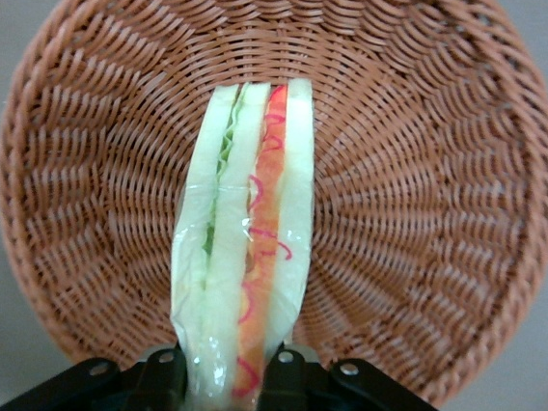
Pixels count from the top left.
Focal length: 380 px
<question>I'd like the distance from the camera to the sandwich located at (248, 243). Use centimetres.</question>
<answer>14.1cm</answer>
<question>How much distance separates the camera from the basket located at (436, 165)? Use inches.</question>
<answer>9.0in</answer>
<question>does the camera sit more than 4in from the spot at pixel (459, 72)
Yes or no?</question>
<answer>yes</answer>
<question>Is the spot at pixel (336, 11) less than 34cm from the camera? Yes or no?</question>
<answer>yes</answer>
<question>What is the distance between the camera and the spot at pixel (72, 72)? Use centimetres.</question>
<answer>18.9cm</answer>
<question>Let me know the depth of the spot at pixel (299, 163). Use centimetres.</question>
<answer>15.8cm</answer>
